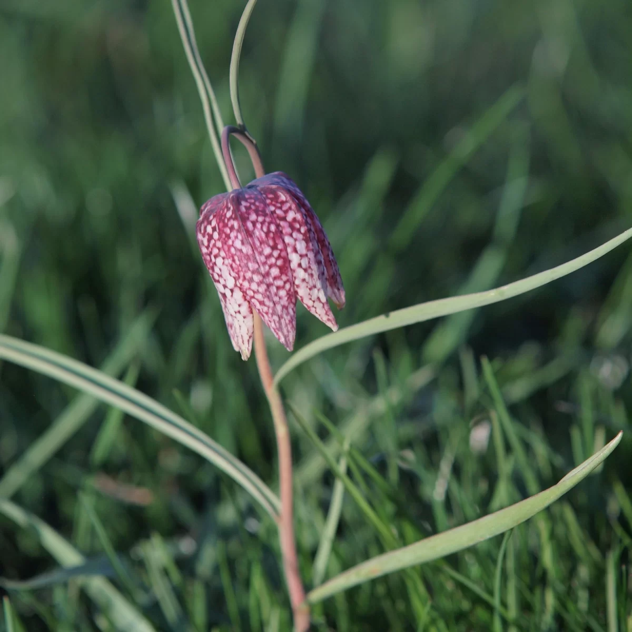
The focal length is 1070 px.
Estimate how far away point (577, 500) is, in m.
0.300
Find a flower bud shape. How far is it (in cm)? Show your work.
Location: (268, 258)
Edges: (244, 186), (291, 349)
Apparent size = sqrt((291 - 244)**2 + (349 - 186)**2) = 170 px
Real size ~ 3.8 cm
Depth = focal length * real size / apparent size = 1070 * 3.8 / 170 = 23.9 cm
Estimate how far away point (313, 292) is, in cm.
24.2
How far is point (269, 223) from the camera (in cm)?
23.7
